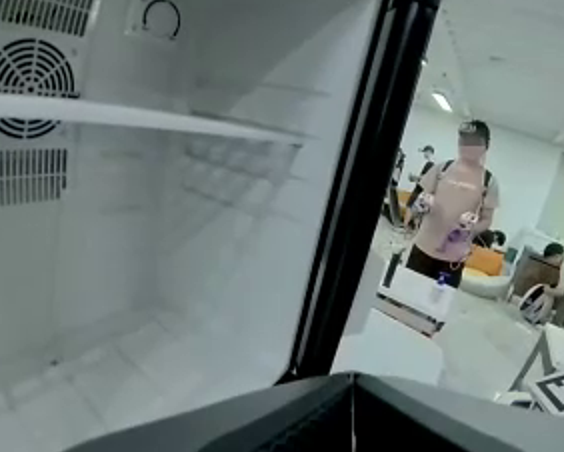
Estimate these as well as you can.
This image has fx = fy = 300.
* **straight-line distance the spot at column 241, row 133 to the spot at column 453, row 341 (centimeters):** 271.2
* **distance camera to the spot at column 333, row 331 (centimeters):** 33.3
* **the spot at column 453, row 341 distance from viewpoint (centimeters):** 222.0
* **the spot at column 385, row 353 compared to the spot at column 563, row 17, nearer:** spot at column 385, row 353
